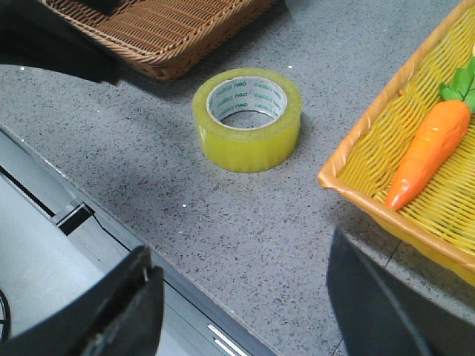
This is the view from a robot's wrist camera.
L/R of the toy carrot at pixel (444, 127) w.r.t. gripper - Right.
the tape at pixel (243, 89) up/down offset (gripper frame) - 1.2 cm up.
forward distance from the jaw tips along the approach axis to the toy carrot at pixel (444, 127) - 23.5 cm.
